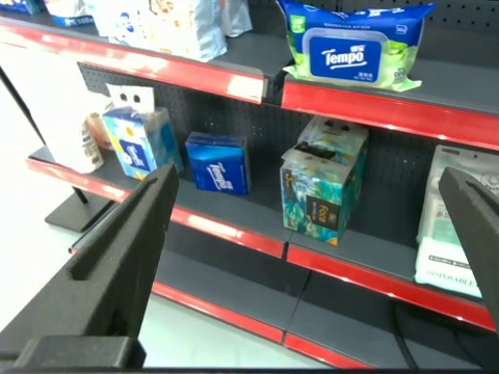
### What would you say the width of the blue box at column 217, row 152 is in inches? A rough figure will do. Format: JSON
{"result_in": 6}

